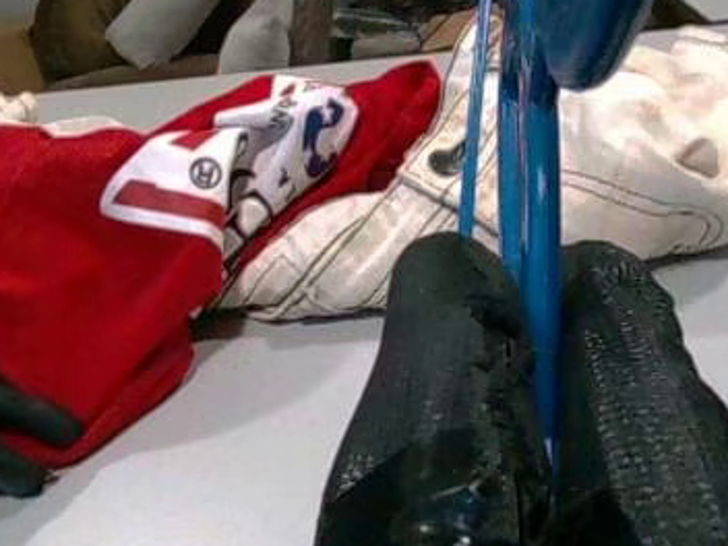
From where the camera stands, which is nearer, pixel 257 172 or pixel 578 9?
pixel 578 9

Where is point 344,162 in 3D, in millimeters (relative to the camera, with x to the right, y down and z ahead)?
(-11, -61, 460)

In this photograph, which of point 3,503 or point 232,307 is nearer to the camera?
point 3,503

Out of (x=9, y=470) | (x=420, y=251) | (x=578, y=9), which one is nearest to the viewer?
(x=578, y=9)

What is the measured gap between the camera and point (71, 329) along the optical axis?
0.376m

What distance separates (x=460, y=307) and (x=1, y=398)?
313mm

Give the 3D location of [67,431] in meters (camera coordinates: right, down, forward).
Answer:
(-0.118, 0.062, 0.354)

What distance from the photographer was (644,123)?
369 millimetres

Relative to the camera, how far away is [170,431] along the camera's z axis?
36.7cm

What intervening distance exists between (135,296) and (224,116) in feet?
0.331

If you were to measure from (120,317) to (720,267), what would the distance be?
0.929 feet

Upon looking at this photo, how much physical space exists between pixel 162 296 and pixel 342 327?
0.088m

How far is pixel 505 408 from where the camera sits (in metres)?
0.066

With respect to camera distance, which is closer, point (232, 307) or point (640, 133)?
point (640, 133)

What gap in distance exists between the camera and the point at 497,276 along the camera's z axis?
0.080 metres

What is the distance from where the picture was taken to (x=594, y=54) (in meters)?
0.063

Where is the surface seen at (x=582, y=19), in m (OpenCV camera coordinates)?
(0.017, -0.019, 0.061)

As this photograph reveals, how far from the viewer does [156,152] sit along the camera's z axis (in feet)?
1.274

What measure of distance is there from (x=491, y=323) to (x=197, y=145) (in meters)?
0.342

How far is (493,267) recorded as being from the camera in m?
0.081

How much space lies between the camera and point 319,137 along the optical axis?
43.9 centimetres

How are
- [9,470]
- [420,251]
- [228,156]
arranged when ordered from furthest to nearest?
[228,156], [9,470], [420,251]

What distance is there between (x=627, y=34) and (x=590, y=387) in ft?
0.096
